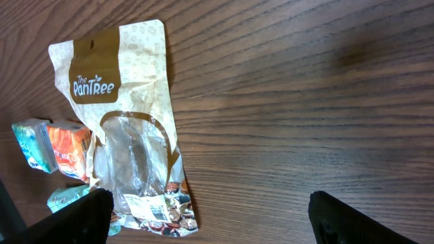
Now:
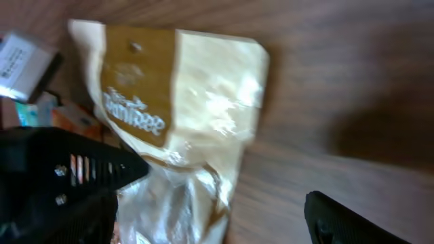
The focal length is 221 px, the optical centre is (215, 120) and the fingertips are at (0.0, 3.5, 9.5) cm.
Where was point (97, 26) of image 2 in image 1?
[67, 43]
